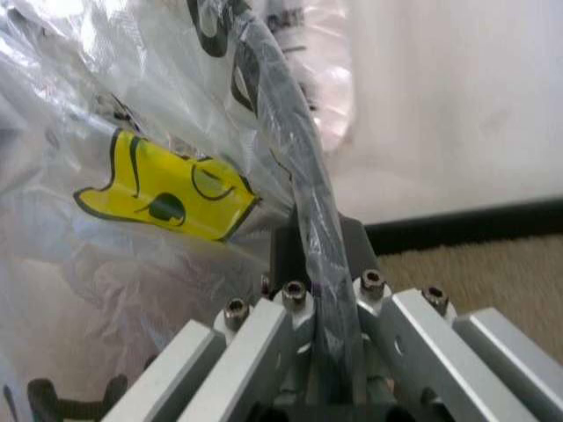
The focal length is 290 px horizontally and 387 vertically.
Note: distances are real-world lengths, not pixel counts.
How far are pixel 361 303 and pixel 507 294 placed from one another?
1.380 feet

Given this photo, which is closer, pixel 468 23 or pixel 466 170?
pixel 468 23

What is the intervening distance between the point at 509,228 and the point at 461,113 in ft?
0.524

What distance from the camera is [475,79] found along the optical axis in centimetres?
34.5

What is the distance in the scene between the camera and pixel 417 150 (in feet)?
1.300

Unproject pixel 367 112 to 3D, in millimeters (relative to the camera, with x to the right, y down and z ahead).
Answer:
(120, -101, 383)

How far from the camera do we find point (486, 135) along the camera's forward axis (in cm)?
37.2

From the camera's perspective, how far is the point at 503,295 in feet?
1.281

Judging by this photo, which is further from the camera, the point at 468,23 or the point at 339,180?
the point at 339,180

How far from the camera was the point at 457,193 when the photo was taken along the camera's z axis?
1.366 feet

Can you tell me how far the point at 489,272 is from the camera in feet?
1.339

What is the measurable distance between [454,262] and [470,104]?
17.7 centimetres

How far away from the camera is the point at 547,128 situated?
14.01 inches

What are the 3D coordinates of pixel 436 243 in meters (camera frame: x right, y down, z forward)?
(0.249, 0.036, 0.445)

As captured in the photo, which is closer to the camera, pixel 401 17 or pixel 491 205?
pixel 401 17

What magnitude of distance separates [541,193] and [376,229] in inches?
8.85

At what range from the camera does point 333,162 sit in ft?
1.392

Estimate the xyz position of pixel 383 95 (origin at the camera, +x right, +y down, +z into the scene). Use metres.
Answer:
(0.136, -0.114, 0.370)

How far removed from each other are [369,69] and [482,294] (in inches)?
11.24

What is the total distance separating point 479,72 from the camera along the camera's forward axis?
0.341m

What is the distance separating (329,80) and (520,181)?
0.305m
